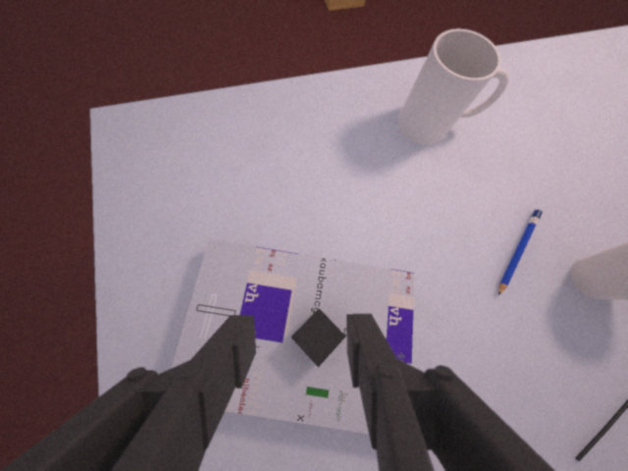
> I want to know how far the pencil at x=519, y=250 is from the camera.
Somewhere near 33.7 cm.
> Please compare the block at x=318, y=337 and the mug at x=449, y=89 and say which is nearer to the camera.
The block is in front.
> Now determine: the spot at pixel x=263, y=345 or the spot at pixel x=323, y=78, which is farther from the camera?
I'd go with the spot at pixel x=323, y=78.
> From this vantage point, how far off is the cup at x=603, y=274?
Its depth is about 29.9 cm.
